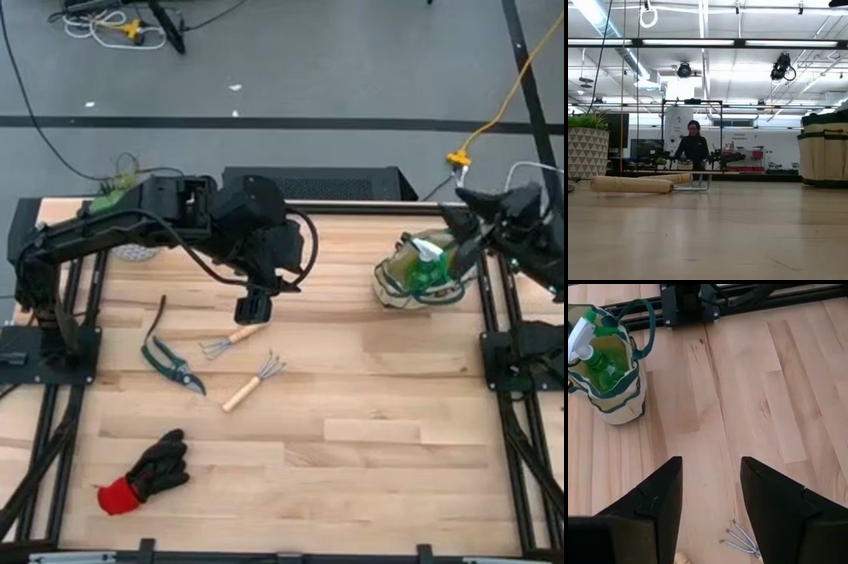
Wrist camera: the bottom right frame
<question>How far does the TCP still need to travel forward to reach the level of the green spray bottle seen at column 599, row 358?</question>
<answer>It's 0.325 meters.</answer>
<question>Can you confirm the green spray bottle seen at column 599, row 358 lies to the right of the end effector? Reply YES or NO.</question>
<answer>NO</answer>
